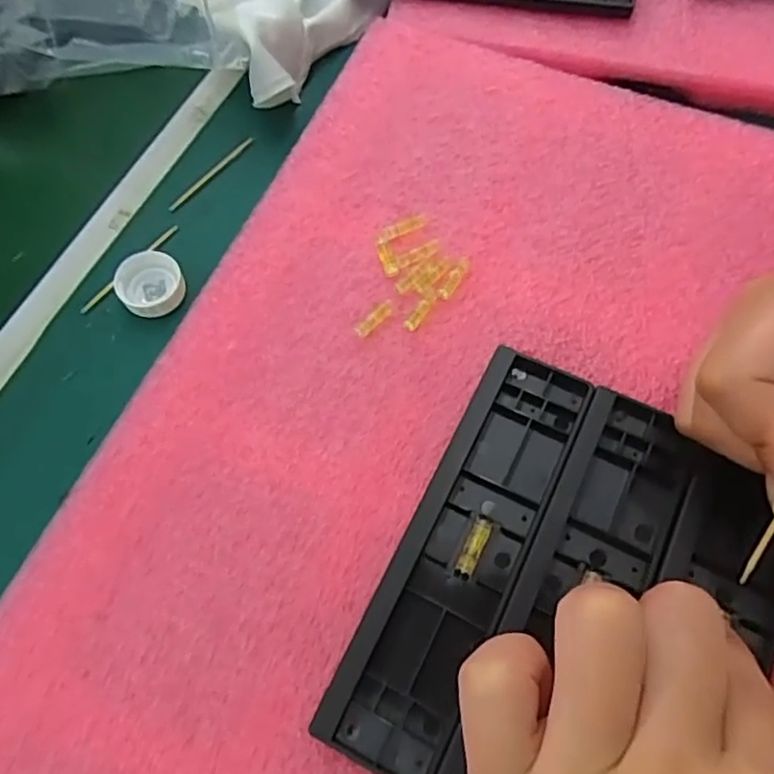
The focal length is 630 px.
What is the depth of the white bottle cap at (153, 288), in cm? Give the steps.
Endpoints: (112, 284), (186, 284)
True size ≈ 3.6 cm
Size in pixels = 186 − 112 = 74 px
Depth = focal length × true size ÷ size in pixels = 630 × 3.6 ÷ 74 = 30.6 cm
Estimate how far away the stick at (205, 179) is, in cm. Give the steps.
Endpoints: (169, 211), (253, 137)
True size ≈ 6.0 cm
Size in pixels = √((253 − 169)² + (211 − 137)²) = 112 px
Depth = focal length × true size ÷ size in pixels = 630 × 6.0 ÷ 112 = 33.8 cm
